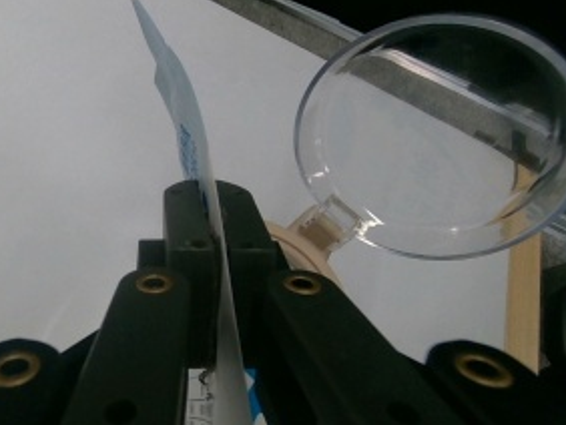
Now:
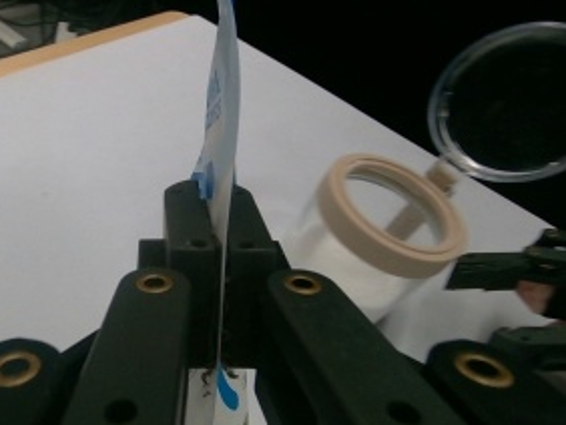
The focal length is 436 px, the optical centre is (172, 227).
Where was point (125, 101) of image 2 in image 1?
out of view
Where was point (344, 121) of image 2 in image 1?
[217, 41]
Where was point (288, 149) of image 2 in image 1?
[141, 120]
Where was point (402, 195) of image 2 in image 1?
hidden
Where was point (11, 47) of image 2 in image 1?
out of view
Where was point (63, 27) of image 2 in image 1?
out of view
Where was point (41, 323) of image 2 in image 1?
out of view
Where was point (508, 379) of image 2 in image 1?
on the gripper
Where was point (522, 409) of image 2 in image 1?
on the gripper
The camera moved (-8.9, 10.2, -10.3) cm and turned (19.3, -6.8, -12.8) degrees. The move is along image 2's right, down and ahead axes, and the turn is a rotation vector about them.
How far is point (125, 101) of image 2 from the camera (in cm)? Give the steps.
Match in image 1: out of view, so can't triangulate
Estimated depth ≈ 39.6 cm
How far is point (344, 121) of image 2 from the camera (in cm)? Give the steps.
Match in image 1: (217, 41)
Lens distortion: small
Corrected for the turn = (217, 41) rotated by (-19.3, 6.8, 12.8) degrees = (287, 214)
Parallax in y = 214 − 121 = 93 px
Pixels from centre = 214 − 227 = -13 px
Depth = (focal length × move down − pixels from centre × move ahead) ÷ parallax = (436 × 10.2 − (-13) × (-10.3)) ÷ 93 = (4447.2 − 133.9) ÷ 93 = 4313.3 ÷ 93 = 46.4 cm
